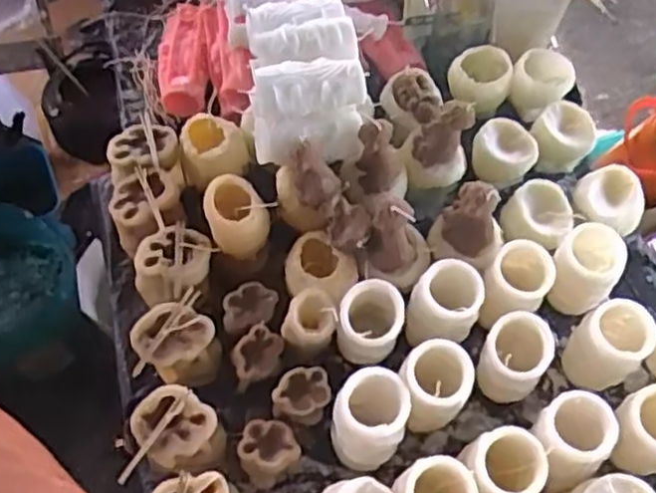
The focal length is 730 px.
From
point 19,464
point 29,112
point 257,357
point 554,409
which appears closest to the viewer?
point 19,464

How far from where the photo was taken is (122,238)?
746mm

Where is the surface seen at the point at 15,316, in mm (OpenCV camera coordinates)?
(-536, 118, 1279)

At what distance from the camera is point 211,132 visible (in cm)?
77.0

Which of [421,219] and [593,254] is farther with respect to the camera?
[421,219]

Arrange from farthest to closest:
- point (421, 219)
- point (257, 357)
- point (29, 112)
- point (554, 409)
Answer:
point (29, 112) > point (421, 219) > point (257, 357) > point (554, 409)

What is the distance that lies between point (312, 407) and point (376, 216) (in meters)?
0.184

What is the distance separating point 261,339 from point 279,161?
0.178 m

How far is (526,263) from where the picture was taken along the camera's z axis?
719 millimetres

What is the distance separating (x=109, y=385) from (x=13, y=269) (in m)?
0.277

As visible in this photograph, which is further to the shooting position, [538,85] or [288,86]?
[538,85]

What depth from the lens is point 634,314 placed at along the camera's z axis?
67.9 centimetres

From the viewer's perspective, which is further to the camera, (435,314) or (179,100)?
(179,100)

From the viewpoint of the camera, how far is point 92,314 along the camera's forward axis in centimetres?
126.4

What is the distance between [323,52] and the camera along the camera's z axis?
75.8cm

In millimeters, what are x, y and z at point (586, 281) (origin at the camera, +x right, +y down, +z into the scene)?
(251, 34, 697)

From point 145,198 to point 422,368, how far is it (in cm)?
31.9

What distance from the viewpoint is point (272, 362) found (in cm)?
69.8

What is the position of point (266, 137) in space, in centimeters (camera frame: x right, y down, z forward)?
(-6.2, -11.0, 73.3)

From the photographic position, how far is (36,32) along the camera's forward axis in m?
1.480

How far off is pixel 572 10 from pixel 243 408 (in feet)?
5.461

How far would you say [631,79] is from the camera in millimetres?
1796

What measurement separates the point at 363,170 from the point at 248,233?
13.8 centimetres
